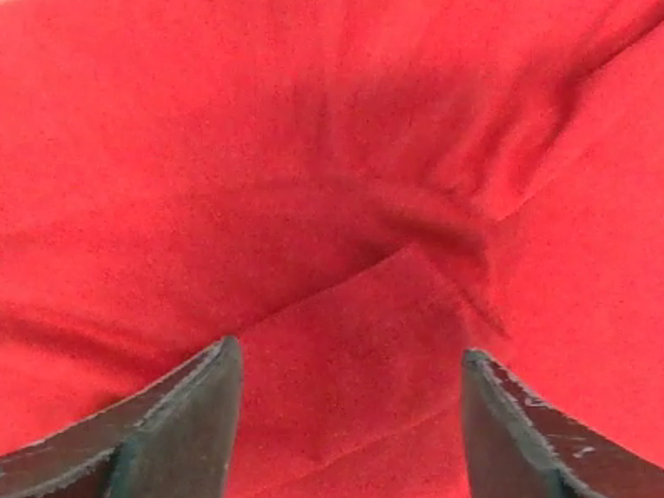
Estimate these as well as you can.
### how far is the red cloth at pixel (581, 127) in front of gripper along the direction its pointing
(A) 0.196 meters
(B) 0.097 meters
B

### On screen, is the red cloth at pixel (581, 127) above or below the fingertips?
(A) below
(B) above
B

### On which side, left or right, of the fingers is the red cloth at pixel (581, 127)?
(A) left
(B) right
B

